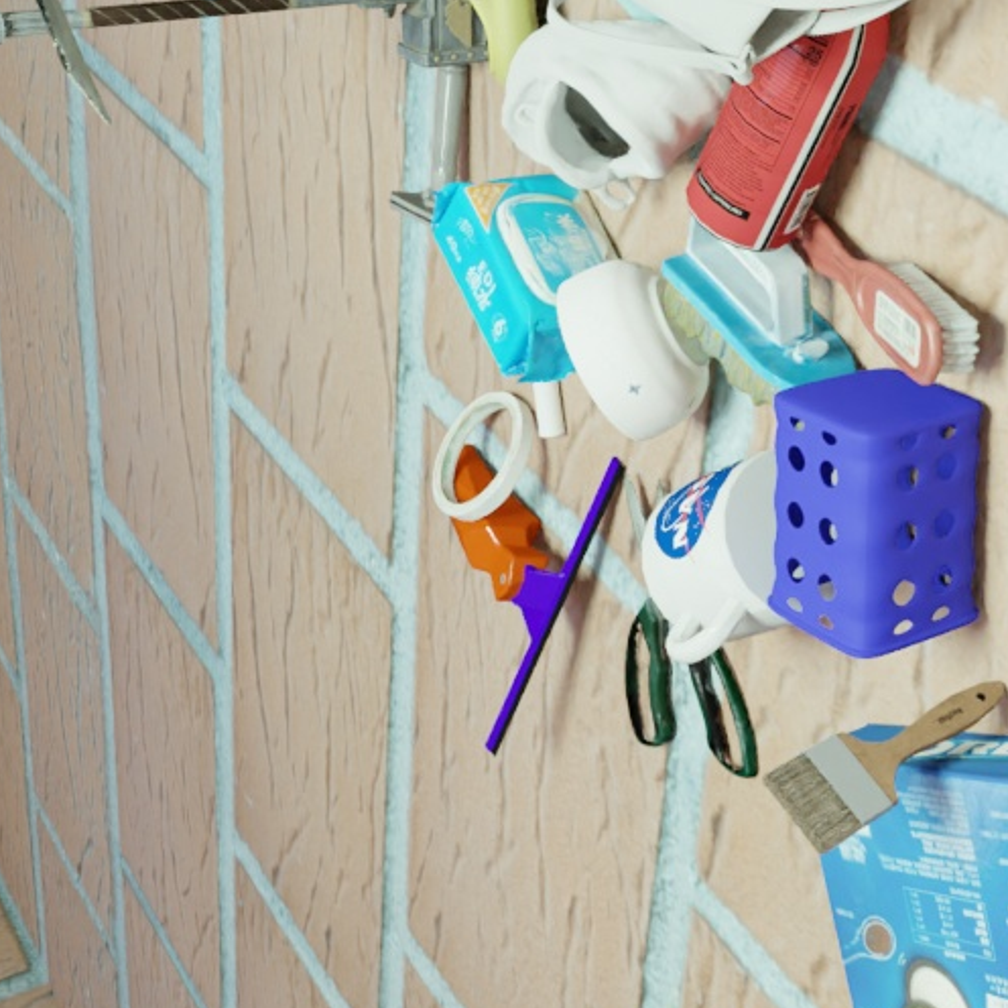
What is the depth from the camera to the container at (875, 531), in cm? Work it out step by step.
Edges: (875, 369), (875, 658)
Real size parallel to the image plane ≈ 14.2 cm
Apparent size = 658 − 369 = 289 px
Focal length ≈ 1860 px
Distance = focal length × real size ÷ apparent size = 1860 × 14.2 ÷ 289 = 91.4 cm
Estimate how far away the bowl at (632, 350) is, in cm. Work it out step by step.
Edges: (585, 269), (670, 430)
Real size parallel to the image plane ≈ 10.4 cm
Apparent size = √((670 − 585)² + (430 − 269)²) = 182 px
Distance = focal length × real size ÷ apparent size = 1860 × 10.4 ÷ 182 = 106.3 cm
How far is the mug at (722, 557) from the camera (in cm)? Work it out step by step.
Edges: (775, 448), (675, 664)
Real size parallel to the image plane ≈ 12.7 cm
Apparent size = √((775 − 675)² + (664 − 448)²) = 238 px
Distance = focal length × real size ÷ apparent size = 1860 × 12.7 ÷ 238 = 99.3 cm
